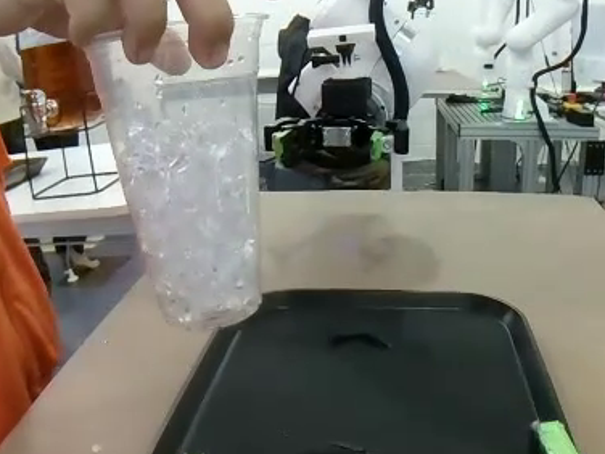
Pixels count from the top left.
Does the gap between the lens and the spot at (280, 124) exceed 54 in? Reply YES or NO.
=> NO
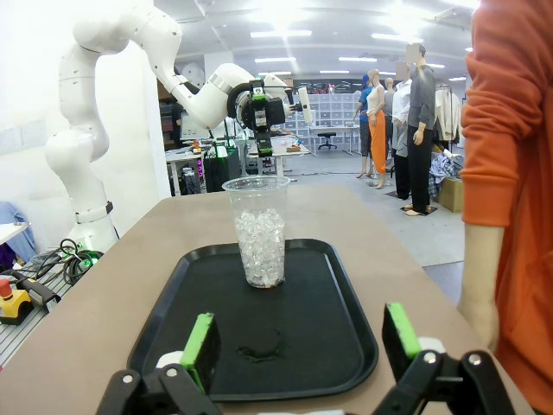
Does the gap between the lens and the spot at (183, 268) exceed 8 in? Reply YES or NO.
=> YES
